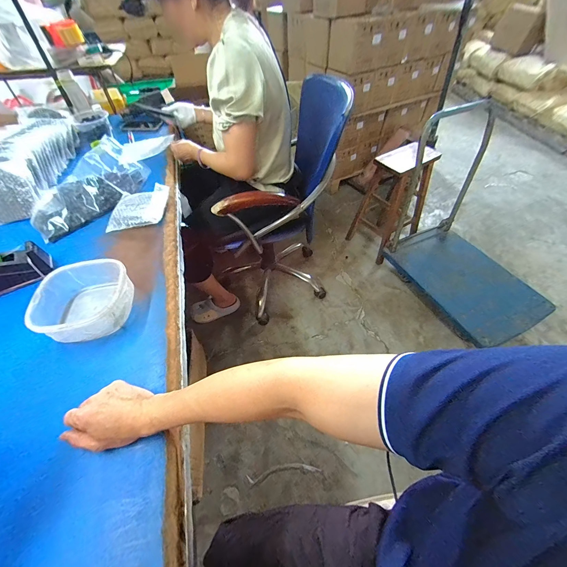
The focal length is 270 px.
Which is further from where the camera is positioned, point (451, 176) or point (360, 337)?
point (451, 176)

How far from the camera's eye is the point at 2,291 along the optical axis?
0.601 meters

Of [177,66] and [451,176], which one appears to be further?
[451,176]

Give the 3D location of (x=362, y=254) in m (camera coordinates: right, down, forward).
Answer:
(0.480, -0.179, 1.615)

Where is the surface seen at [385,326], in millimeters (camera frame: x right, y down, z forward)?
(507, 210, 1312)

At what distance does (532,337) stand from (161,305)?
1.536 meters

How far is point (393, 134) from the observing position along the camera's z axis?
2.080 metres

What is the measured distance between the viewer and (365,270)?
5.001 feet

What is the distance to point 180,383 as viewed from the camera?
48.1 cm

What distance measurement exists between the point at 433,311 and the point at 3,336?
1.555 m

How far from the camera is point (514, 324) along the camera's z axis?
1.125 m

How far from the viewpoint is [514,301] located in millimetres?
1172

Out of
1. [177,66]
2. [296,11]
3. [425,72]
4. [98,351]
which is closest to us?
[98,351]

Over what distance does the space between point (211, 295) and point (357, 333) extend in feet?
2.453

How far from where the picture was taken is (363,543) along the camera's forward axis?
0.451 metres

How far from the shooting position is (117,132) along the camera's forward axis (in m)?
1.156

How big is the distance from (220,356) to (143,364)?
76.7cm

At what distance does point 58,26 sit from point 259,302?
147.4cm

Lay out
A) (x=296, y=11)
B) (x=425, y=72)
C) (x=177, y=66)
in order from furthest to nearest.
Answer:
(x=425, y=72)
(x=296, y=11)
(x=177, y=66)

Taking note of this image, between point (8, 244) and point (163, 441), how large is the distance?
71.8cm

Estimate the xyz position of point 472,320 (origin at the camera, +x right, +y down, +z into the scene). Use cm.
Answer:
(83.6, 16.2, 117.0)

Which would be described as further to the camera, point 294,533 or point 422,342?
point 422,342

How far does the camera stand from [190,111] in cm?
104.1
